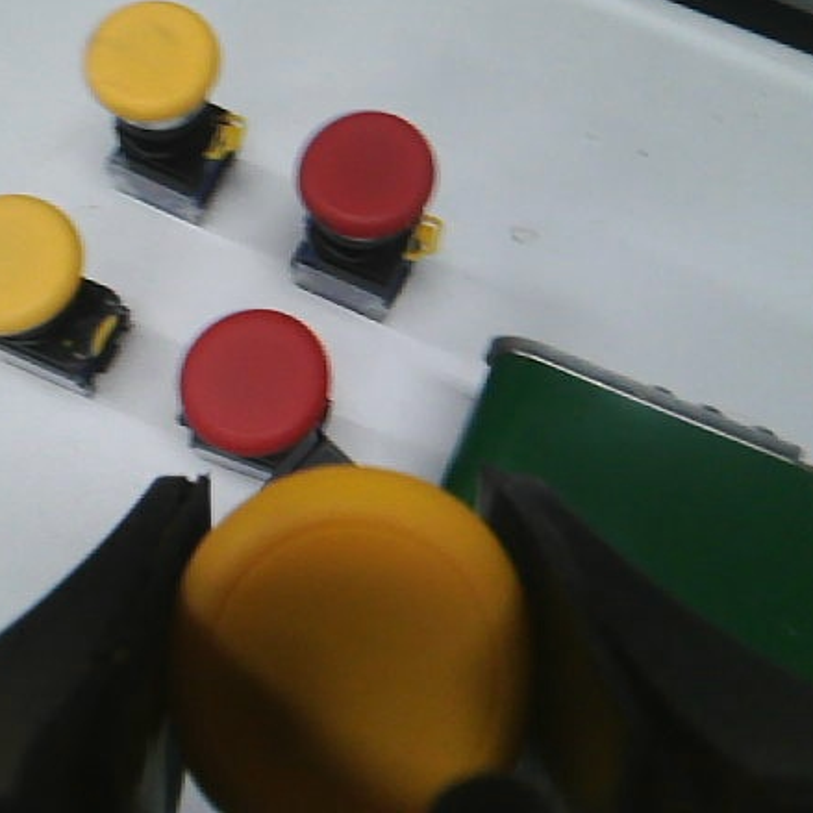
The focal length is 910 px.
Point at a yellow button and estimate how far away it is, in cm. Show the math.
Position in the image: (6, 267)
Edges: (7, 195), (7, 334)
Size in pixels = 334 − 195 = 139 px
Actual size ≈ 3.7 cm
Distance = focal length × actual size ÷ size in pixels = 910 × 3.7 ÷ 139 = 24.2 cm
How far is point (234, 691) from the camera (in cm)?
9.4
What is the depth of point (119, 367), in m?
0.302
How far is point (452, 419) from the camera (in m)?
0.302
